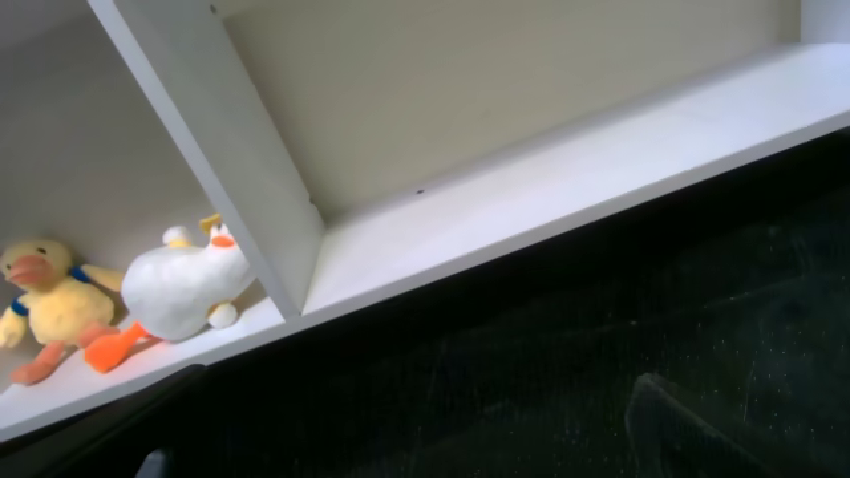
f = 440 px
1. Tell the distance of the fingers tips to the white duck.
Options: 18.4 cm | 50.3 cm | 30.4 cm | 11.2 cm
30.4 cm
